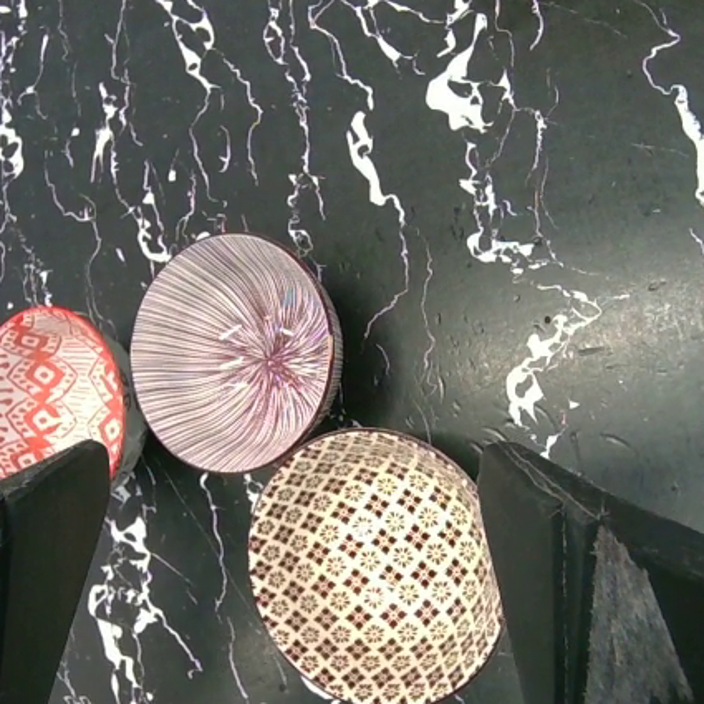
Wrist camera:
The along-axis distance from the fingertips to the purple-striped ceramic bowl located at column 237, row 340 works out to 6 inches.
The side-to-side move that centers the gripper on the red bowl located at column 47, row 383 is 6 inches left.
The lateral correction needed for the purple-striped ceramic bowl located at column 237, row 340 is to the left.
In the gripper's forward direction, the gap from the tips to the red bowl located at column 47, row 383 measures 7 inches.
